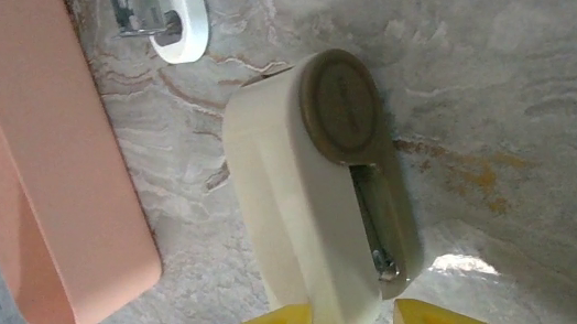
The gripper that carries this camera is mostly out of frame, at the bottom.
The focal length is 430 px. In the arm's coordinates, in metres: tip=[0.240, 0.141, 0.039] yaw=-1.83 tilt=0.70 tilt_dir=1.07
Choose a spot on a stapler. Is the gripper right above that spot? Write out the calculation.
Stapler: pixel (313, 164)
Where the gripper would land: (355, 322)
Offset right in the image ≈ -0.007 m
Offset up in the image ≈ 0.035 m
Image right, in the arm's axes = (cos(yaw), sin(yaw)) = (cos(-1.83), sin(-1.83)) = (-0.256, -0.967)
Image up, in the arm's axes = (-sin(yaw), cos(yaw)) = (0.967, -0.256)
Move = offset right × image right + offset up × image up = -0.007 × (-0.256, -0.967) + 0.035 × (0.967, -0.256) = (0.036, -0.002) m
Target = tip + move = (0.240, 0.141) + (0.036, -0.002) = (0.276, 0.139) m
Distance to move = √(0.036² + (-0.002)²) = 0.036 m
Lined up (within 0.02 m)? 0.036 ≥ 0.02, so no
